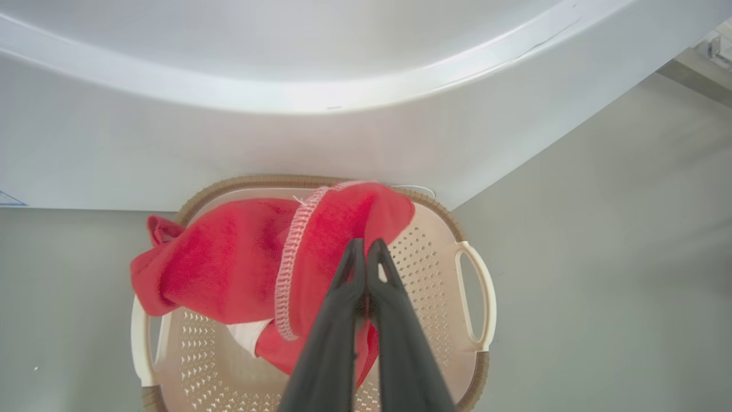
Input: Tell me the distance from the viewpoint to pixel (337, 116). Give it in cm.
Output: 21.4 centimetres
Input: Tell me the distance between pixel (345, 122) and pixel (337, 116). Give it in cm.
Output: 0.9 centimetres
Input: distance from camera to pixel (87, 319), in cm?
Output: 30.5 centimetres
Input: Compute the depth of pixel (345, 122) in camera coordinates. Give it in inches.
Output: 8.7 inches
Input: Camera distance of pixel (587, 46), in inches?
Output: 6.8 inches
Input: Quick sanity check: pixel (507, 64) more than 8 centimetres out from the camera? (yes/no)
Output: Yes
